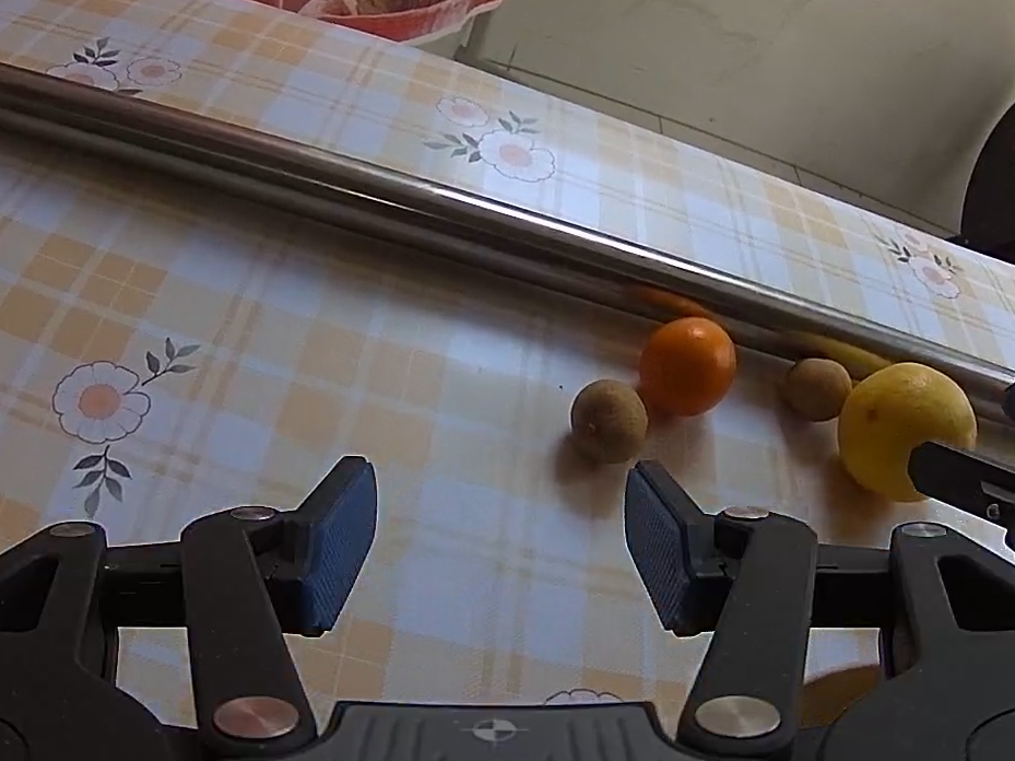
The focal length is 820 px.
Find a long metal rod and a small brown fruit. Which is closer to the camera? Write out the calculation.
Long metal rod: at (362, 198), depth: about 30.1 cm
Small brown fruit: at (611, 420), depth: about 26.1 cm
Comparison: 26.1 < 30.1
Closer to the camera: small brown fruit
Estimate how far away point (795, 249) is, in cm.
41.0
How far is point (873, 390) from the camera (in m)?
0.283
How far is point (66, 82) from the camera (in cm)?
29.0
